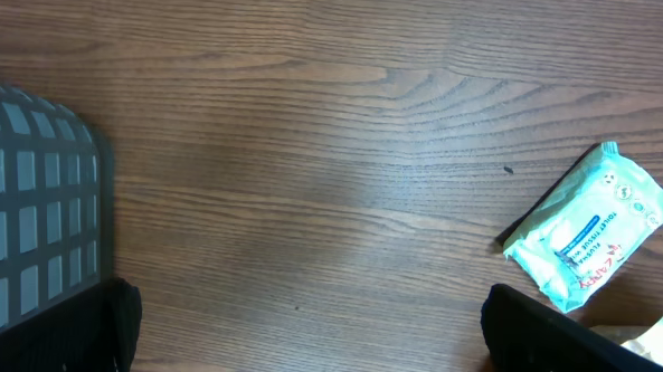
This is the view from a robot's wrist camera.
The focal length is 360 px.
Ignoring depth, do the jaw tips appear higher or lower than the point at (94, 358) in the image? higher
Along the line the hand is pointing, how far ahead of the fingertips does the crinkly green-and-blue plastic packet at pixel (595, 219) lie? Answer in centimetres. 16.4 cm
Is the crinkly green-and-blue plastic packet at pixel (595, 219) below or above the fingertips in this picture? above
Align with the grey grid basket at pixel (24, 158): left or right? left
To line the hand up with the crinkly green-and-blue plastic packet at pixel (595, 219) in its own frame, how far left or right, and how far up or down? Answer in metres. 0.224 m to the right, 0.084 m down
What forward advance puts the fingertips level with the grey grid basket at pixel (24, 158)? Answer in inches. 4.8 in
